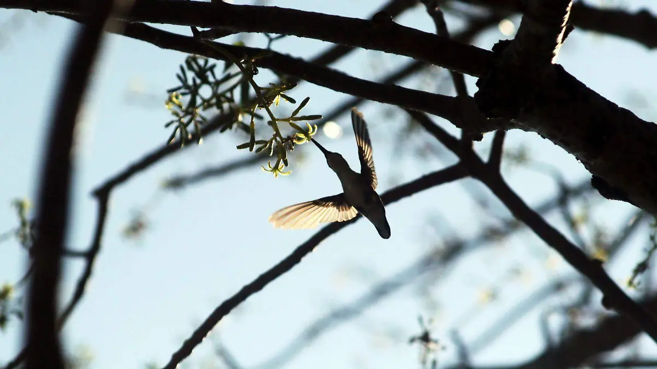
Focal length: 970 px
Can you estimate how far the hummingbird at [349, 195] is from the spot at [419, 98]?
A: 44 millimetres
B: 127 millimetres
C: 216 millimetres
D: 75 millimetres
B
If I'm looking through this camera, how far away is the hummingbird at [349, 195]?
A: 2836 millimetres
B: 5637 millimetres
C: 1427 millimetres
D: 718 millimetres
D
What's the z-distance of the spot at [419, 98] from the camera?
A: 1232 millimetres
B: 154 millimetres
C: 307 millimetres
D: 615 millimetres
D
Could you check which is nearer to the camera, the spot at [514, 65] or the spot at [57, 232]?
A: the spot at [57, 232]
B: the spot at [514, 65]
A
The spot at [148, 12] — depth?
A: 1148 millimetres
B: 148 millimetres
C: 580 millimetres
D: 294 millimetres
C
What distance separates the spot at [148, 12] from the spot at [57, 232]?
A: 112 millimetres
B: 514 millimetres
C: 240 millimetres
C
